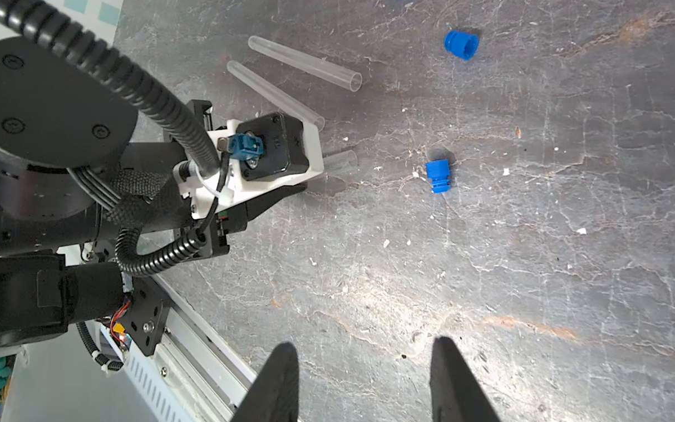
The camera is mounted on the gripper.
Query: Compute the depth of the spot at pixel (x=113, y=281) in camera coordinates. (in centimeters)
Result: Approximately 45.3 cm.
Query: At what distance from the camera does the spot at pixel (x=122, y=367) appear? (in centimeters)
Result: The camera is 52.1 cm from the spot at pixel (x=122, y=367).
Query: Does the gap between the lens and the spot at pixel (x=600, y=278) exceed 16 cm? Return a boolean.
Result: True
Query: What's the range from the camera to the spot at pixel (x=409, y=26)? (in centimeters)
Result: The camera is 27.7 cm from the spot at pixel (x=409, y=26).
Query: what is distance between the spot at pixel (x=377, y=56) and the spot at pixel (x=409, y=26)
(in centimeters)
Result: I get 3.4 cm.
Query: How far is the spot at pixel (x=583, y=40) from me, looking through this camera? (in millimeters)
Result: 207 mm or so.
